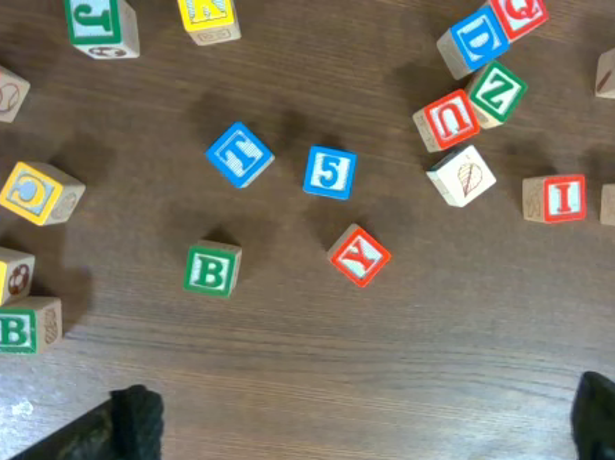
<question>Should the end effector go left or right so it's aligned with the yellow-lettered neighbour block at 40,195?</question>
<answer>left</answer>
<question>Is the red-faced cube at 360,256 left or right of the gripper, and by how much?</question>
<answer>5 millimeters right</answer>
<question>Tool tip moves 280 millimeters along its heading. Still short of the red-faced cube at 360,256 afterwards?</question>
<answer>no</answer>
<question>How far should I advance the hand so its fingertips are level with the yellow-lettered neighbour block at 40,195?</question>
<answer>around 189 millimeters</answer>
